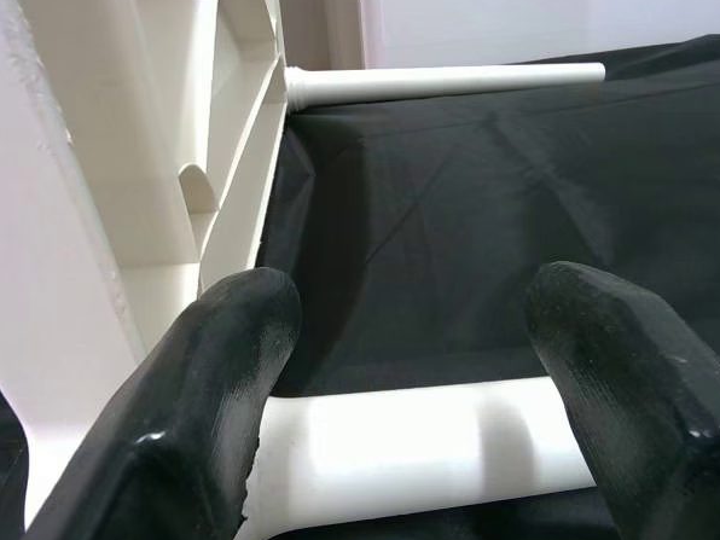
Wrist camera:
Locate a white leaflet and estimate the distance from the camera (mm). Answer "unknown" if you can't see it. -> unknown
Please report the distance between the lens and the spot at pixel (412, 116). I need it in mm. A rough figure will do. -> about 514 mm
